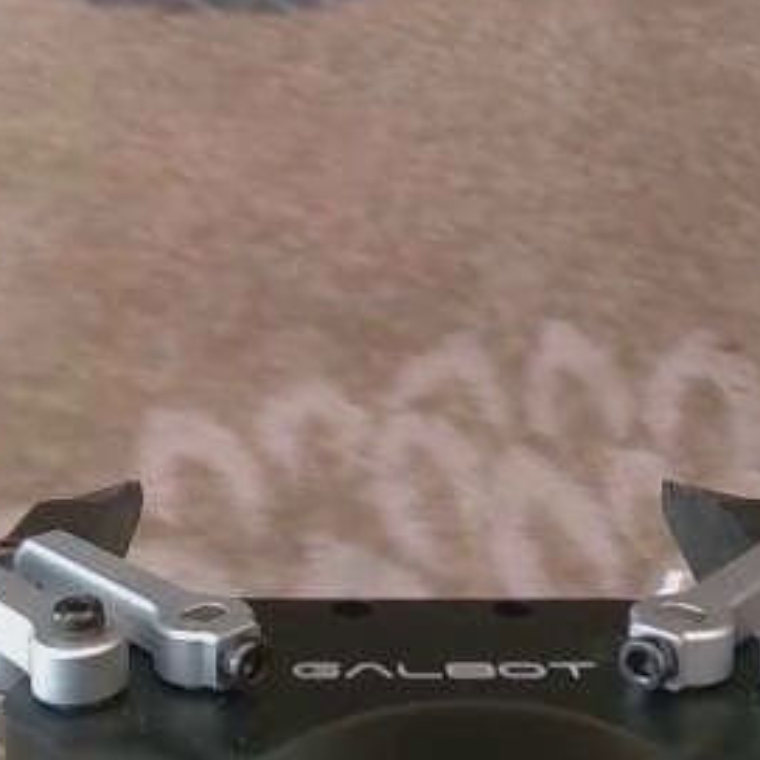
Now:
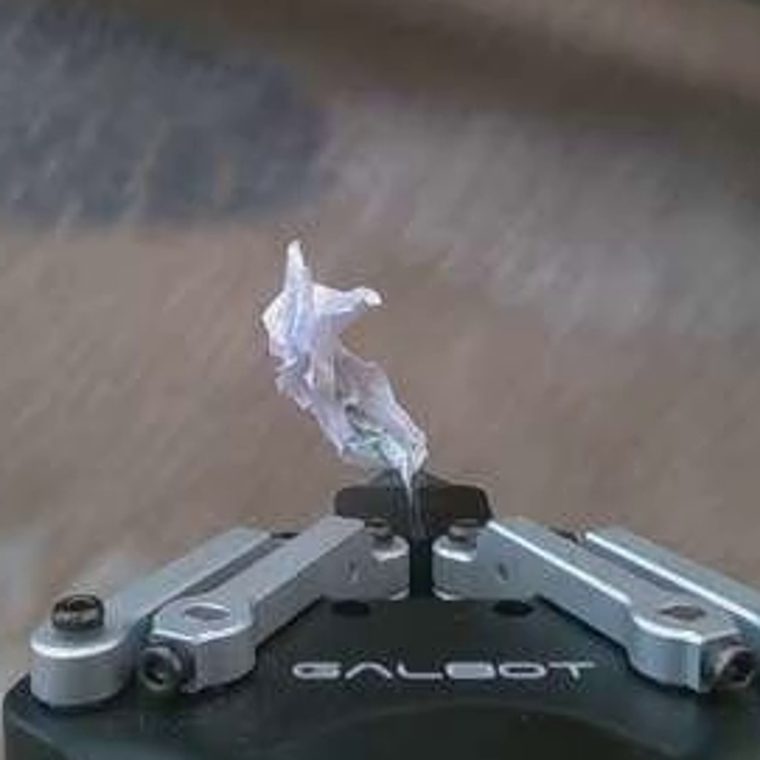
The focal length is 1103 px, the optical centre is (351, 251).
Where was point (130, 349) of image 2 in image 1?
[458, 104]
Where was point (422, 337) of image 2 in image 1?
[734, 13]
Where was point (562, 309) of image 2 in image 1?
out of view
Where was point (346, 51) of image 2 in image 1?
out of view
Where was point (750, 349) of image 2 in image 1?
out of view
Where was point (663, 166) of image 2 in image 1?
out of view
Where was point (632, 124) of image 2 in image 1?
out of view
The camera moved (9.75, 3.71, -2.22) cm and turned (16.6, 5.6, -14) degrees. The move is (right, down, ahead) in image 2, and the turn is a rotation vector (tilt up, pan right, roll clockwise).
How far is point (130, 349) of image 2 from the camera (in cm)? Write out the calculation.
Same point in image 1: (458, 104)
Lens distortion: small
Without the rotation = (458, 104) rotated by (-16.6, -5.6, 14) degrees = (344, 440)
Parallax in x = 344 - 130 = 214 px
Pixels from centre = 344 - 351 = -7 px
Depth = (focal length · move right - pixels from centre · move ahead) / parallax = (1103 · 9.75 - (-7) · (-2.22)) / 214 = (10754.25 - 15.54) / 214 = 10738.71 / 214 = 50.2 cm
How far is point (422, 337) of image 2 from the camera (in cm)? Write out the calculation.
Same point in image 1: (734, 13)
Lens distortion: small
Without the rotation = (734, 13) rotated by (-16.6, -5.6, 14) degrees = (620, 418)
Parallax in x = 620 - 422 = 198 px
Pixels from centre = 620 - 351 = 269 px
Depth = (focal length · move right - pixels from centre · move ahead) / parallax = (1103 · 9.75 - 269 · (-2.22)) / 198 = (10754.25 - (-597.18)) / 198 = 11351.43 / 198 = 57.3 cm
